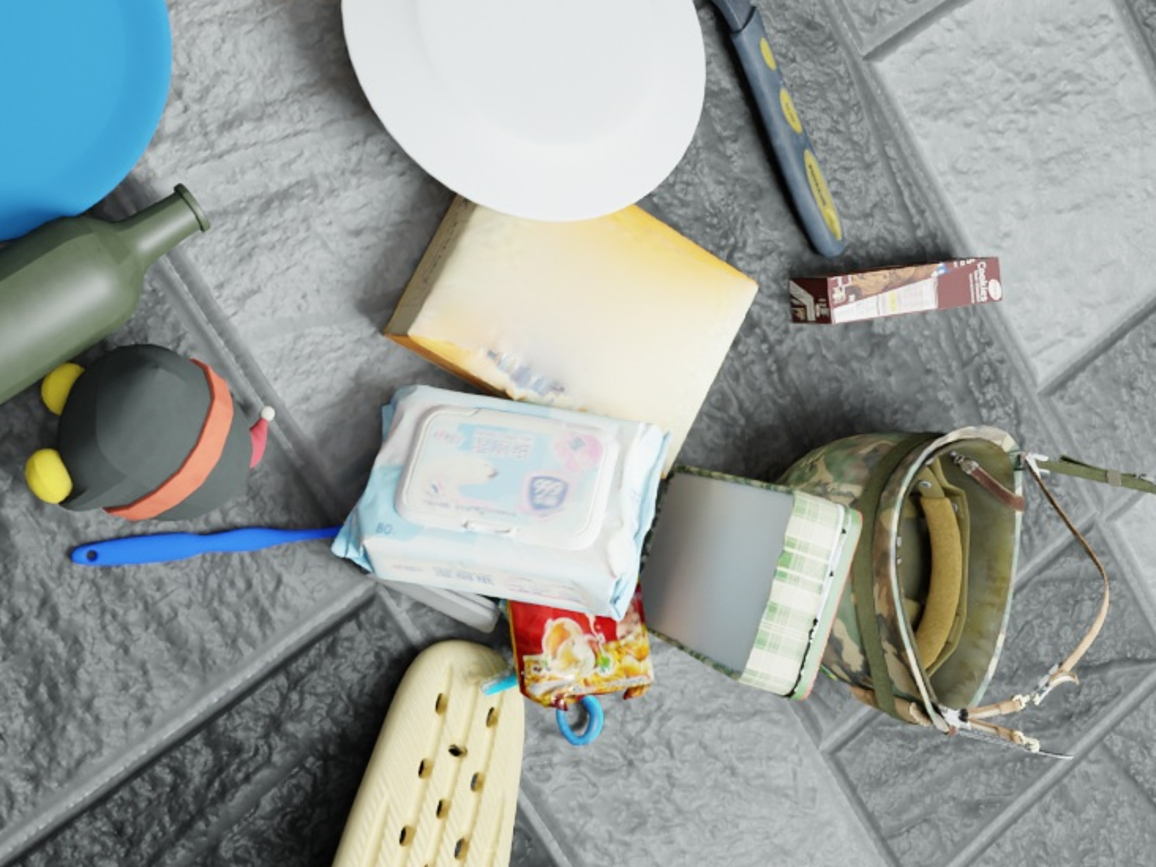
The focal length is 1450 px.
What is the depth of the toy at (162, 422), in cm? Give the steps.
Edges: (28, 458), (261, 457)
Real size ≈ 13.2 cm
Size in pixels = √((261 − 28)² + (458 − 457)²) = 233 px
Depth = focal length × real size / size in pixels = 1450 × 13.2 / 233 = 82.1 cm
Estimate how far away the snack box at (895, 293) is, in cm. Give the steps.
Edges: (789, 304), (1000, 280)
Real size ≈ 15.0 cm
Size in pixels = √((1000 − 789)² + (304 − 280)²) = 212 px
Depth = focal length × real size / size in pixels = 1450 × 15.0 / 212 = 102.6 cm
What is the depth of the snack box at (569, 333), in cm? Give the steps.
Edges: (433, 234), (716, 376)
Real size ≈ 19.9 cm
Size in pixels = √((716 − 433)² + (376 − 234)²) = 317 px
Depth = focal length × real size / size in pixels = 1450 × 19.9 / 317 = 91.0 cm
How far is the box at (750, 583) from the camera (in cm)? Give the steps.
Edges: (782, 486), (728, 677)
Real size ≈ 12.2 cm
Size in pixels = √((782 − 728)² + (677 − 486)²) = 198 px
Depth = focal length × real size / size in pixels = 1450 × 12.2 / 198 = 89.3 cm
